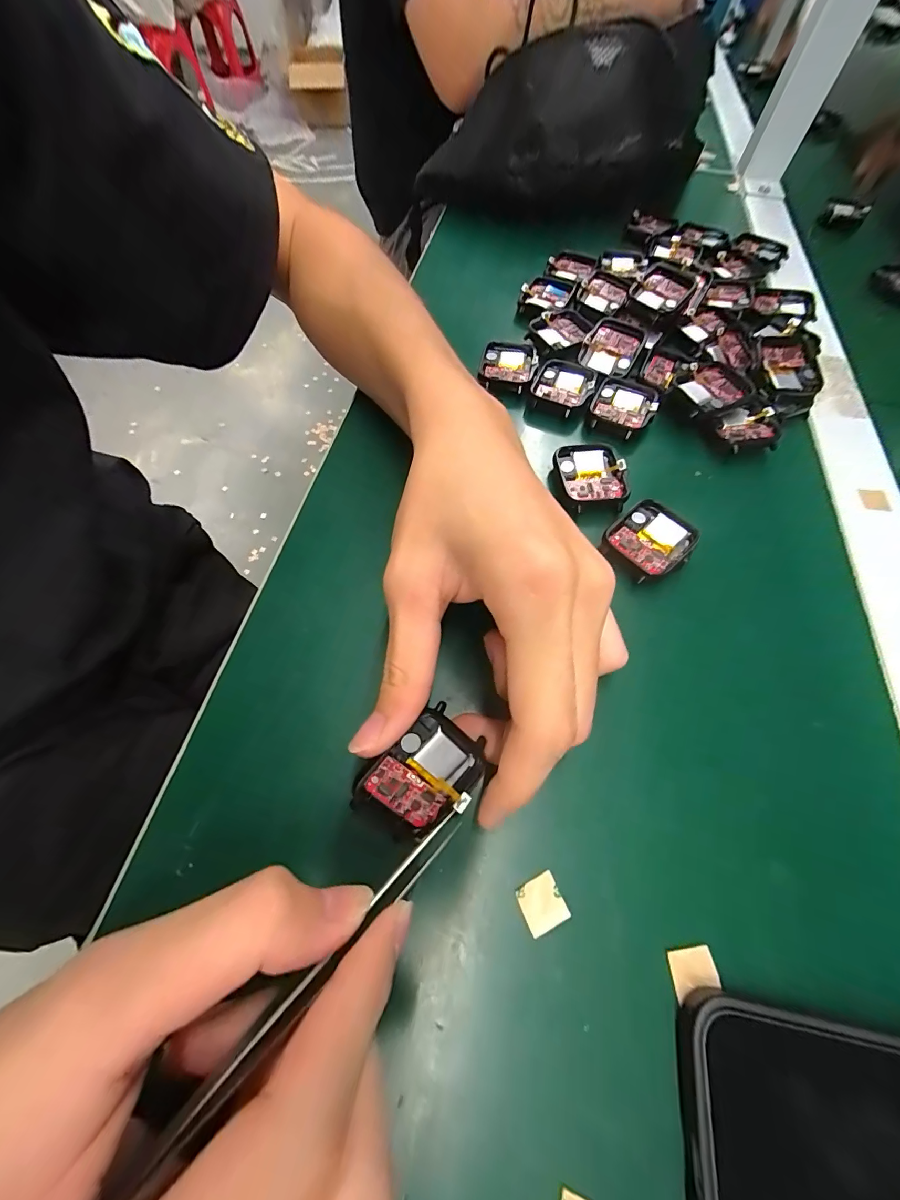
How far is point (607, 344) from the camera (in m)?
0.257
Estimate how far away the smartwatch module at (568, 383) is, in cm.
25.5
